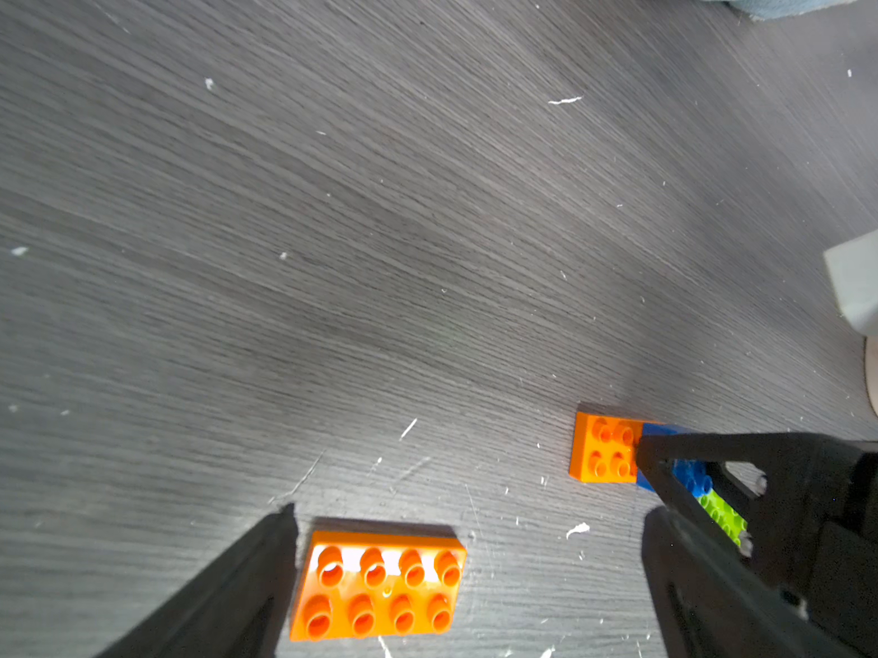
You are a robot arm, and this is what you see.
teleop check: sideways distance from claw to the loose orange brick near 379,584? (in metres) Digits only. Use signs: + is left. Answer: +0.031
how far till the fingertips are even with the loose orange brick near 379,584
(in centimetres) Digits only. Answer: 2.2
